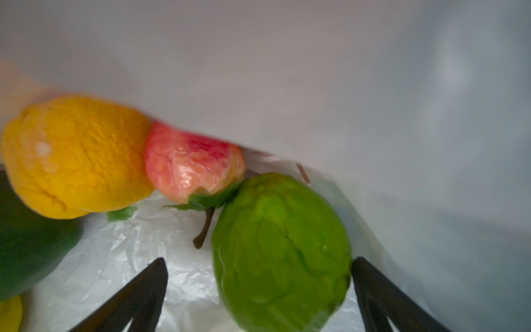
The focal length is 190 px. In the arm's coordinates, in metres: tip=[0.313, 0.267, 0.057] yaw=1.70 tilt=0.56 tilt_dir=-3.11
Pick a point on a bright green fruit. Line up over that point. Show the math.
Bright green fruit: at (281, 250)
Spot straight below the gripper: (261, 269)
Offset right in the image ≈ 0.008 m
Offset up in the image ≈ 0.013 m
Image right, in the arm's axes = (cos(yaw), sin(yaw)) = (cos(1.70), sin(1.70)) = (-0.129, 0.992)
Image up, in the arm's axes = (-sin(yaw), cos(yaw)) = (-0.992, -0.129)
Move = offset right × image right + offset up × image up = 0.008 × (-0.129, 0.992) + 0.013 × (-0.992, -0.129) = (-0.014, 0.006) m
Target = tip + move = (0.313, 0.267) + (-0.014, 0.006) = (0.299, 0.273) m
Distance to move = √((-0.014)² + 0.006²) = 0.015 m
Lined up to begin with (within 0.02 m)? 0.015 < 0.02, so yes
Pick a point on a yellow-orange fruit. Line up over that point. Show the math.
Yellow-orange fruit: at (74, 155)
Spot straight below the gripper: (261, 269)
Offset right in the image ≈ -0.085 m
Offset up in the image ≈ 0.051 m
Image right, in the arm's axes = (cos(yaw), sin(yaw)) = (cos(1.70), sin(1.70)) = (-0.129, 0.992)
Image up, in the arm's axes = (-sin(yaw), cos(yaw)) = (-0.992, -0.129)
Move = offset right × image right + offset up × image up = -0.085 × (-0.129, 0.992) + 0.051 × (-0.992, -0.129) = (-0.040, -0.091) m
Target = tip + move = (0.313, 0.267) + (-0.040, -0.091) = (0.273, 0.176) m
Distance to move = √((-0.040)² + (-0.091)²) = 0.099 m
Lined up to begin with (within 0.02 m)? 0.099 ≥ 0.02, so no
